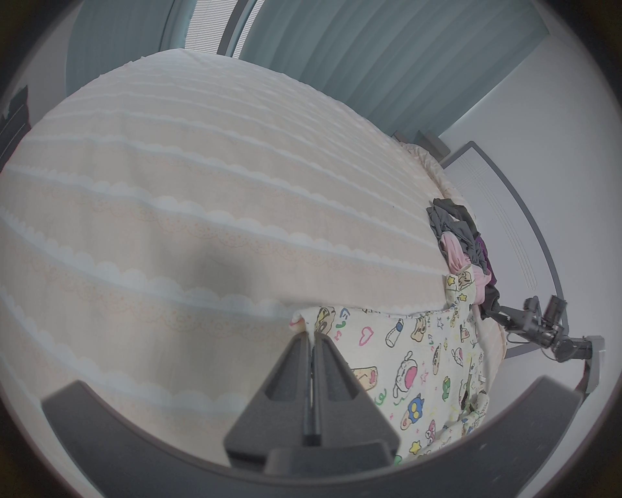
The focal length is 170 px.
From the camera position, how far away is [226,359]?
0.338 ft

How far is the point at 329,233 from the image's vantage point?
0.701 feet

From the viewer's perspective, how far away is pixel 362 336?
0.485ft

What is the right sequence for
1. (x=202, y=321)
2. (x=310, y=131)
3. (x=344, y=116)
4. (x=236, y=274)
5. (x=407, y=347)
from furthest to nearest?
(x=344, y=116)
(x=310, y=131)
(x=407, y=347)
(x=236, y=274)
(x=202, y=321)

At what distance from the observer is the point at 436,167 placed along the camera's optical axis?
2.867 feet

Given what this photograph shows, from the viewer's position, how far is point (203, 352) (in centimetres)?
9.7

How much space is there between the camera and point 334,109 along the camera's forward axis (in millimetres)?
581

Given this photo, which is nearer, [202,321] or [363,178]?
[202,321]

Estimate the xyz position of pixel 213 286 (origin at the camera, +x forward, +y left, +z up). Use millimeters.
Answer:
(122, 78, -30)

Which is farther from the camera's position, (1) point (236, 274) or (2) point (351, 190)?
(2) point (351, 190)

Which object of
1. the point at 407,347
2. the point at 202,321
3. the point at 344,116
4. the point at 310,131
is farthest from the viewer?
the point at 344,116

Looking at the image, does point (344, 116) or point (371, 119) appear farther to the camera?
point (371, 119)

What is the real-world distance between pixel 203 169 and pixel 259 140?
0.12 m

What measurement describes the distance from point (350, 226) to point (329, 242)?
54 millimetres

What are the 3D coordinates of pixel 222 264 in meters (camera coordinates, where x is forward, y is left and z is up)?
(0.134, 0.075, -0.013)

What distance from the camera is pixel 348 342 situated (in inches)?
5.41

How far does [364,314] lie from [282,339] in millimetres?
84

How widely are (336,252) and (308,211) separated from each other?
63mm

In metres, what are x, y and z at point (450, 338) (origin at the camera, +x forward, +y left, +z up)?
(0.241, -0.271, -0.173)

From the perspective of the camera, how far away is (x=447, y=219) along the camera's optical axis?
0.47m

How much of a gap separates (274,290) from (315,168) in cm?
21.8

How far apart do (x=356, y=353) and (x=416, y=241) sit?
1.010ft

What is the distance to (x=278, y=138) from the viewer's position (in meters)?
0.26
